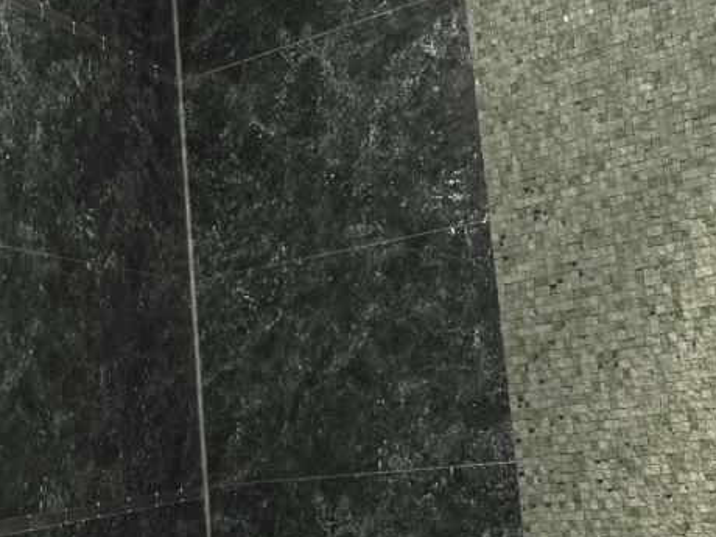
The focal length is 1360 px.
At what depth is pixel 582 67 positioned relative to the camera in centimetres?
294

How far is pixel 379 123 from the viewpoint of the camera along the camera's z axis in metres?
3.35

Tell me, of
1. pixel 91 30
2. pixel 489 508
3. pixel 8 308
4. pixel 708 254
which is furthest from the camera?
pixel 91 30

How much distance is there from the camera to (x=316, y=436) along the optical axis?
3467mm

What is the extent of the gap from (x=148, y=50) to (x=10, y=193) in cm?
88

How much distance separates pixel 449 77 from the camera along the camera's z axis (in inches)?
126

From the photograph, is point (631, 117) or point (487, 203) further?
point (487, 203)

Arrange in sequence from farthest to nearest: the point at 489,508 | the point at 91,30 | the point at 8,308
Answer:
the point at 91,30, the point at 489,508, the point at 8,308

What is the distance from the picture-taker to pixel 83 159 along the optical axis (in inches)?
129

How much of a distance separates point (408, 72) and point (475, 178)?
342 mm

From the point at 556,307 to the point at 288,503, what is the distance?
966 millimetres

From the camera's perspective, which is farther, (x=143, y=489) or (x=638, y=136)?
(x=143, y=489)

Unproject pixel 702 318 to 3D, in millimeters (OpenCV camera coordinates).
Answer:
(702, 103, 2721)

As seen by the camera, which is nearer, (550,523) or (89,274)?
(550,523)

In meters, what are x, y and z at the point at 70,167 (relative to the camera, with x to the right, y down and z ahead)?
(-0.65, -0.23, 3.22)

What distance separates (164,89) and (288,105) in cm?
40

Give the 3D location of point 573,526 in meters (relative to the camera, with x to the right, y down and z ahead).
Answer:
(0.46, 0.56, 2.93)

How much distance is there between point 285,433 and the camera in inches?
139

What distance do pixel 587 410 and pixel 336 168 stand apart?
0.95 metres

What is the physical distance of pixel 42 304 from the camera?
3.03 m

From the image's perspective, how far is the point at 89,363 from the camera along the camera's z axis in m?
3.21

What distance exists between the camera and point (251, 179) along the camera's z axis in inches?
144

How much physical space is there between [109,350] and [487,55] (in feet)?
3.70
